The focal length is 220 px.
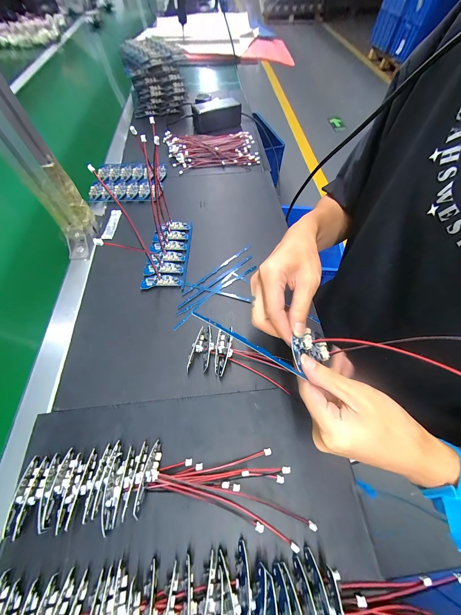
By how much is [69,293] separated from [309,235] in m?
0.386

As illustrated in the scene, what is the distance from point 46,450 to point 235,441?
0.214 m

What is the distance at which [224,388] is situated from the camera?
0.289 m

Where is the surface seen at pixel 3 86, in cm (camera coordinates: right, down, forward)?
(-24.8, -24.2, 24.5)

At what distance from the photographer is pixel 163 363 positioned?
307 millimetres

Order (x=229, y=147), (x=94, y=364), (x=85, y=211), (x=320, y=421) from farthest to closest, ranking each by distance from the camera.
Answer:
(x=229, y=147) > (x=85, y=211) > (x=94, y=364) > (x=320, y=421)

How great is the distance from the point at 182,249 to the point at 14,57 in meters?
1.534

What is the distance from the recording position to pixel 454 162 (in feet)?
0.606

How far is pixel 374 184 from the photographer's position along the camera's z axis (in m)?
0.267

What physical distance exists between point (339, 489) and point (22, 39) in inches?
71.77

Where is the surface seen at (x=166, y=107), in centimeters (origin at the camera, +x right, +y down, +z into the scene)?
(-18.2, -57.3, 64.0)

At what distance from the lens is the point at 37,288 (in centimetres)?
80.3

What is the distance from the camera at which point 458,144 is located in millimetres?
181

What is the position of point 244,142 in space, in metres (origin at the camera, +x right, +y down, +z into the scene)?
(0.035, -0.410, 0.554)

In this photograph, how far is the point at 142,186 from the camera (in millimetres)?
485

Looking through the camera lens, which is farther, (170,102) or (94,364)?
(170,102)

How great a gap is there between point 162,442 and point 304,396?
0.171 metres

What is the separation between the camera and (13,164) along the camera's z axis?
0.990 ft

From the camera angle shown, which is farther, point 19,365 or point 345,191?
point 19,365

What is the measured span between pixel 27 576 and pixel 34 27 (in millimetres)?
1820

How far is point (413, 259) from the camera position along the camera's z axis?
23.7 centimetres

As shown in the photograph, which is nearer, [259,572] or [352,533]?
[259,572]

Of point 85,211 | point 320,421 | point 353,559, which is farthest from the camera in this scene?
point 85,211
